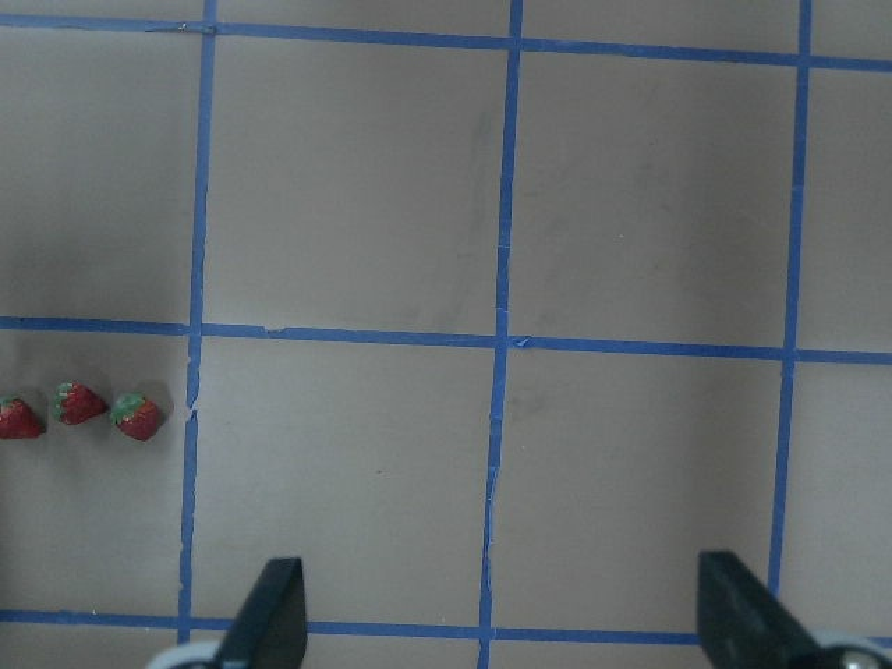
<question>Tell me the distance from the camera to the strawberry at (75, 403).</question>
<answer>Roughly 486 millimeters.</answer>
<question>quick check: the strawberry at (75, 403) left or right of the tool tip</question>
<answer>Left.</answer>
